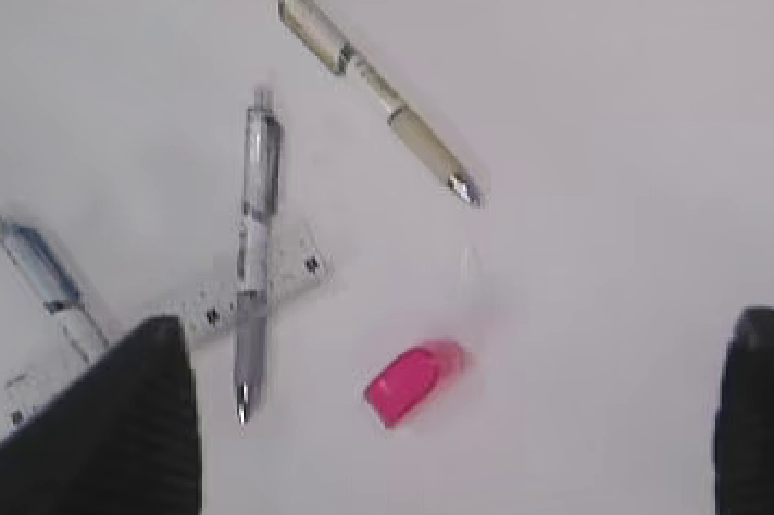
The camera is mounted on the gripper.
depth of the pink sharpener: 41.6 cm
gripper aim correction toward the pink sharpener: left 1.2 cm, then down 19.1 cm
